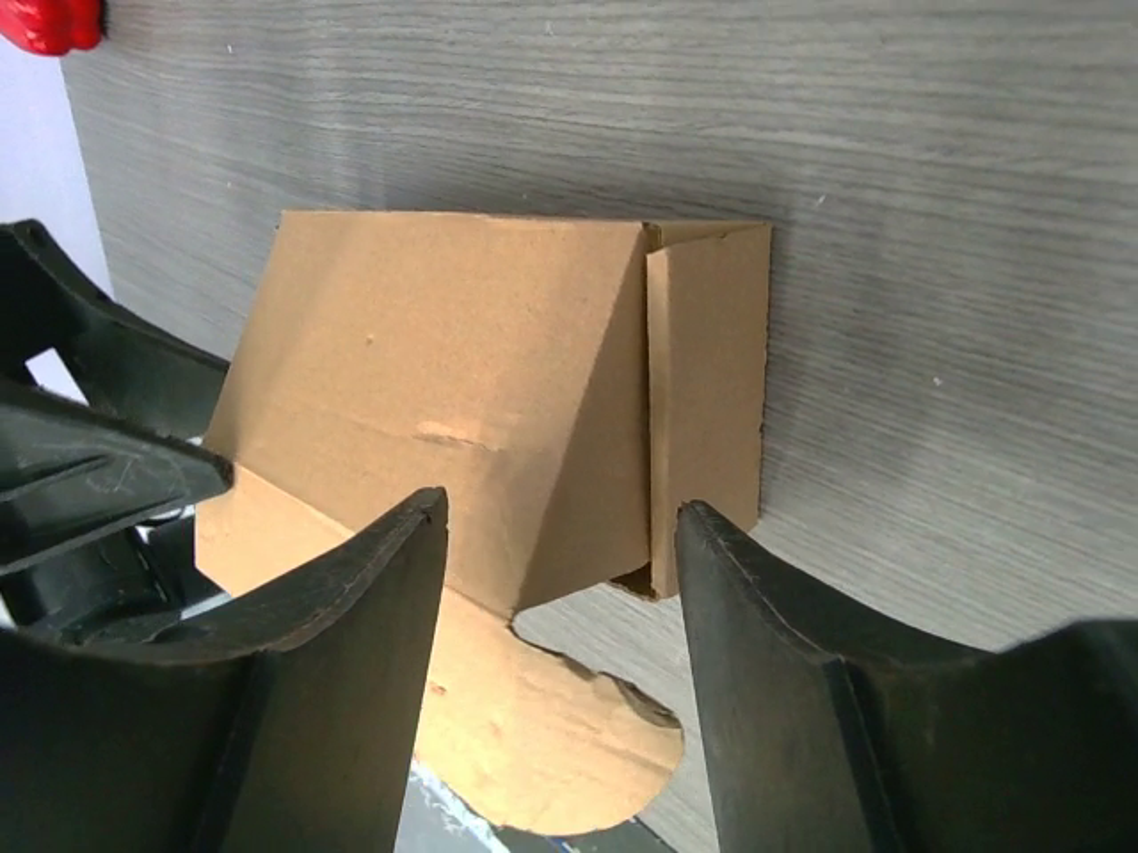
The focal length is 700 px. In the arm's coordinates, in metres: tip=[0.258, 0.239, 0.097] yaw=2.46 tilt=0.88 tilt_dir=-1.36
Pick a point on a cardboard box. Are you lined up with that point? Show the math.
Cardboard box: at (559, 372)
Where the gripper would land if lowered vertically: (569, 504)
Error right in the image ~ -0.012 m
Error up in the image ~ 0.025 m
Image right, in the arm's axes = (cos(yaw), sin(yaw)) = (cos(2.46), sin(2.46)) = (-0.777, 0.630)
Image up, in the arm's axes = (-sin(yaw), cos(yaw)) = (-0.630, -0.777)
Move = error right * image right + error up * image up = -0.012 * (-0.777, 0.630) + 0.025 * (-0.630, -0.777) = (-0.006, -0.027) m
Goal = tip + move = (0.258, 0.239) + (-0.006, -0.027) = (0.252, 0.212) m
Distance to move = sqrt((-0.006)**2 + (-0.027)**2) = 0.028 m
Lined up (within 0.02 m)? 0.028 >= 0.02, so no
